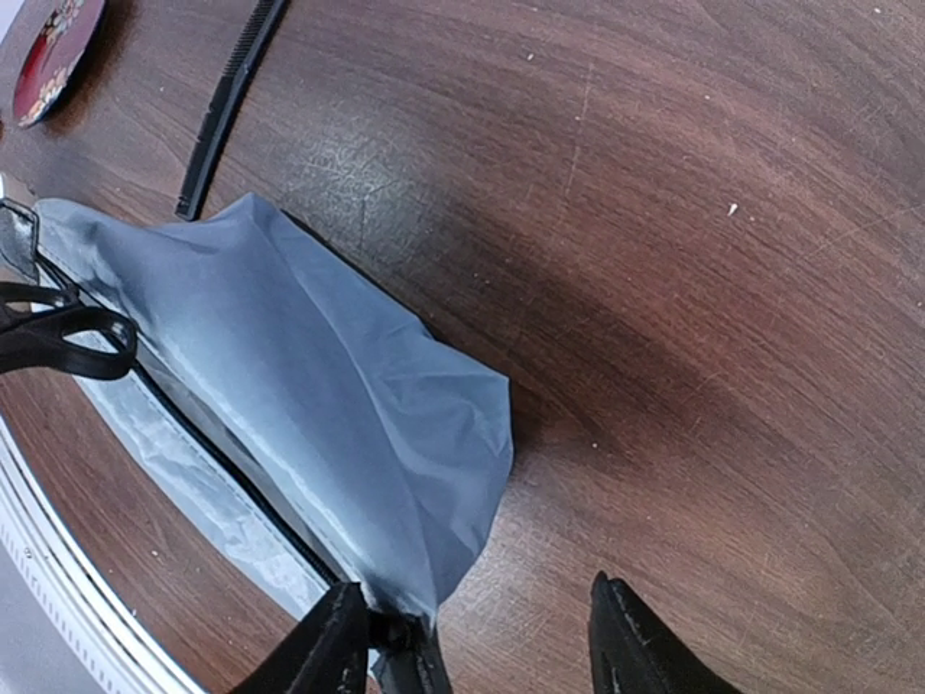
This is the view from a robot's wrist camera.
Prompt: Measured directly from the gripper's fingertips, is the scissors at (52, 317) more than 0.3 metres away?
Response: no

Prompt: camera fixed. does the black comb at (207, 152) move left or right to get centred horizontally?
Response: right

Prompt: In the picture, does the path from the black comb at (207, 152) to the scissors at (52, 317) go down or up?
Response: down

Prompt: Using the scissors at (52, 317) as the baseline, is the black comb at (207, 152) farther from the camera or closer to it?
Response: farther

